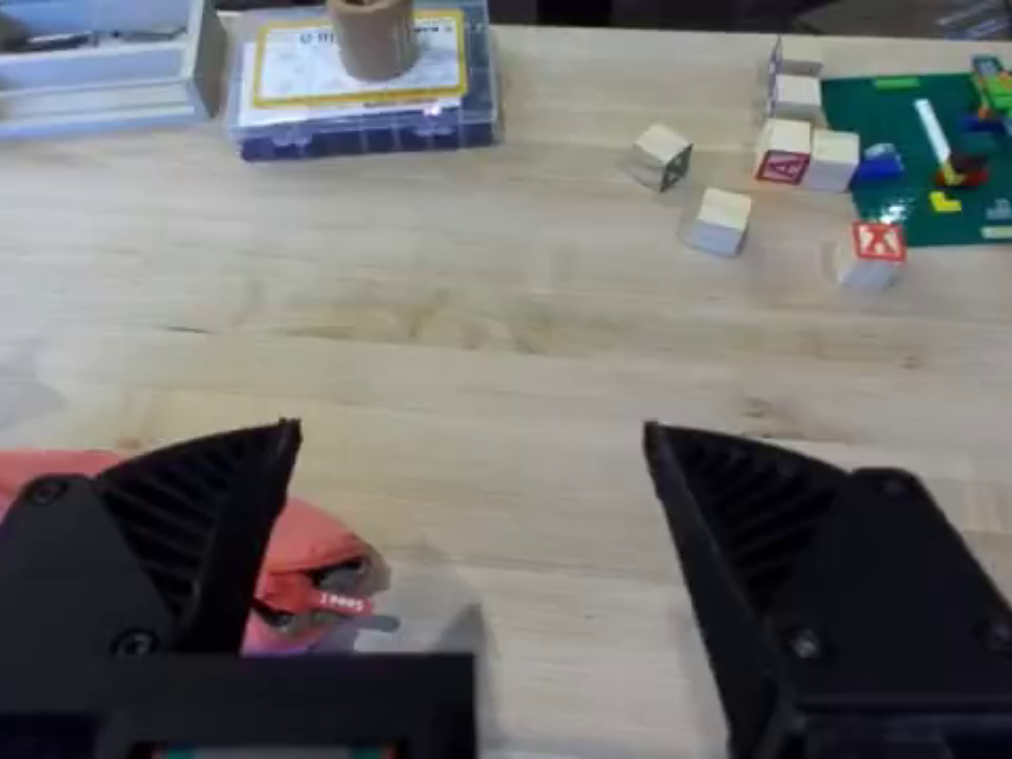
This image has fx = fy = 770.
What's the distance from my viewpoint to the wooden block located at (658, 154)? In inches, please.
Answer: 20.8 in
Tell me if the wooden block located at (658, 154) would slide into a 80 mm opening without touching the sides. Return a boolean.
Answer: true
